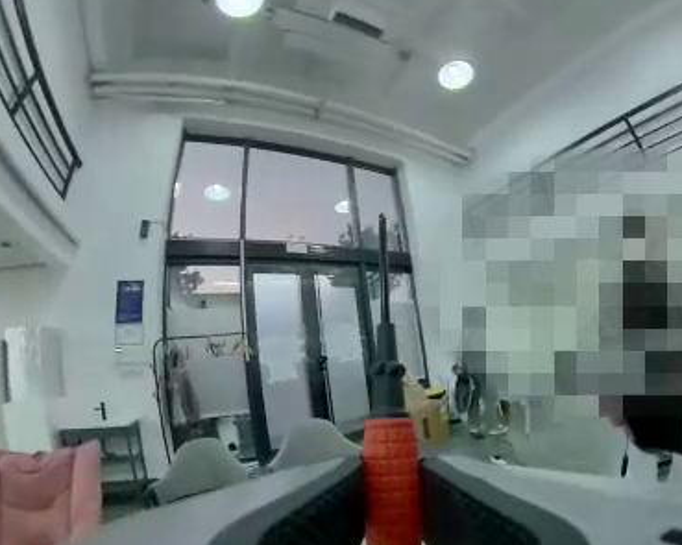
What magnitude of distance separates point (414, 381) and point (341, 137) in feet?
13.32

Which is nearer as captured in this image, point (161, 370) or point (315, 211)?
point (161, 370)

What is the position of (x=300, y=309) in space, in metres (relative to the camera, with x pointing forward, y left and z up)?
(3.660, 0.535, -0.471)

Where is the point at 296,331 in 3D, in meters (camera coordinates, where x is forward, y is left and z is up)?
(3.551, 0.579, -0.742)

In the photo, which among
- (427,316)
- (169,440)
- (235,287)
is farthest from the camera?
(427,316)

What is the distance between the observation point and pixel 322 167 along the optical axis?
462.8 cm

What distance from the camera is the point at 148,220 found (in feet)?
9.68

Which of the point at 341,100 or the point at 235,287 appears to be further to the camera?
the point at 341,100

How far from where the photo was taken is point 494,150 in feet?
15.24

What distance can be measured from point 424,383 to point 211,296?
329.4 cm

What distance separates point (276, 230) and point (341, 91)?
8.945ft

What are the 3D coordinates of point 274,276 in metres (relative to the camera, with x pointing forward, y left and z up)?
(3.644, 0.852, -0.036)

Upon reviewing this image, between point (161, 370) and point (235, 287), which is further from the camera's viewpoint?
point (235, 287)

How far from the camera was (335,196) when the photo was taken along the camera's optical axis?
4509 millimetres

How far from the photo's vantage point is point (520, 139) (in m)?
4.11

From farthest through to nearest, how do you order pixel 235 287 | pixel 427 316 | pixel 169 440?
pixel 427 316 → pixel 235 287 → pixel 169 440

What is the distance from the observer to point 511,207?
4189 millimetres

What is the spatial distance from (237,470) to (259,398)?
200.7 cm

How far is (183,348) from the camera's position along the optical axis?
2770 millimetres

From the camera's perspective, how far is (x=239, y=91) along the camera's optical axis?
3.58 meters

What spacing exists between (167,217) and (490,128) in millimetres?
5477

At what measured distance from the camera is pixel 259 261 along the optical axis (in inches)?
142.43

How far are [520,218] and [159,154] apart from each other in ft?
16.96
